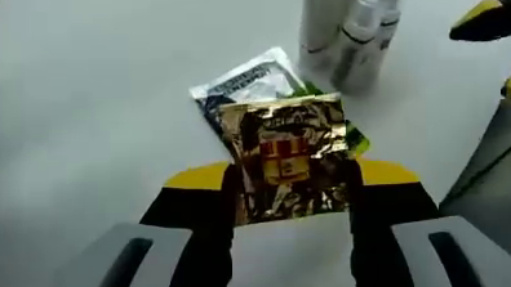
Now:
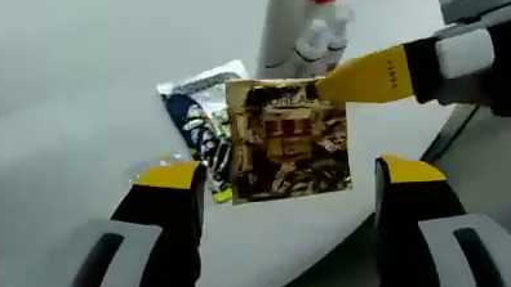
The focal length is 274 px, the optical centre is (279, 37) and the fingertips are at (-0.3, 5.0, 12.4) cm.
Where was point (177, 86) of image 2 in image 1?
[212, 87]
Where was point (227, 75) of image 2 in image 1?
[267, 66]
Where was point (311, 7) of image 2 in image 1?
out of view
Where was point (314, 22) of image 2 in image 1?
out of view
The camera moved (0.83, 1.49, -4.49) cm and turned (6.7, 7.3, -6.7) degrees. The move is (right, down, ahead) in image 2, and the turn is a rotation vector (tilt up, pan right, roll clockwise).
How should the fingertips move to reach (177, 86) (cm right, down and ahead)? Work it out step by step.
In image 1: (212, 87)
Lens distortion: too large to triangulate
Depth by eye ≈ 31.6 cm
Right of the camera ≈ -12.5 cm
Down from the camera ≈ 6.1 cm
From the fingertips = (right, down, depth) - fingertips = (-12.5, 6.1, 31.6) - (-0.3, 5.0, 12.4) = (-12.2, 1.1, 19.2) cm
Would closing now pinch that exact spot? no
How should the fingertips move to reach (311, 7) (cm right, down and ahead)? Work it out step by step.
In image 1: out of view, so can't triangulate
Depth by eye ≈ 30.8 cm
Right of the camera = (x - centre x) × depth / focal length = (311 - 279) × 30.8 / 274 = 3.6 cm
Down from the camera = (y - centre y) × depth / focal length = (7 - 37) × 30.8 / 274 = -3.4 cm
From the fingertips = (right, down, depth) - fingertips = (3.6, -3.4, 30.8) - (-0.3, 5.0, 12.4) = (3.9, -8.4, 18.4) cm
Would closing now pinch that exact spot? no
